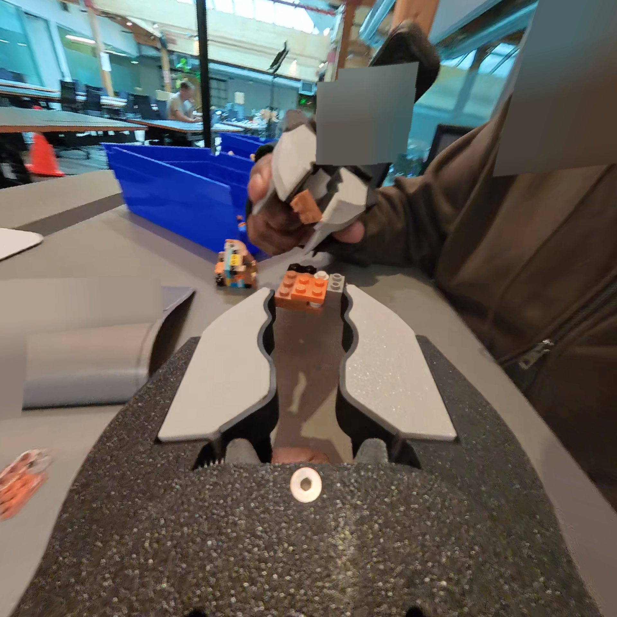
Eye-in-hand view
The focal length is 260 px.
Q: How much distance separates the camera from the grey table located at (100, 240)?
A) 365 millimeters B) 180 millimeters
A: A) 365 millimeters
Q: How far is the orange-and-grey lego assembly located at (306, 290) from me, looking through this camera?
A) 204 millimeters B) 126 millimeters C) 331 millimeters
A: B) 126 millimeters
Q: Find the distance between the blue bin located at (180, 193) and the camera.
A) 370 millimeters B) 247 millimeters
A: A) 370 millimeters
Q: Estimate how far the blue bin located at (180, 193) lies from the spot at (197, 389) in the physical scene.
A) 381 millimeters B) 257 millimeters C) 564 millimeters
A: A) 381 millimeters
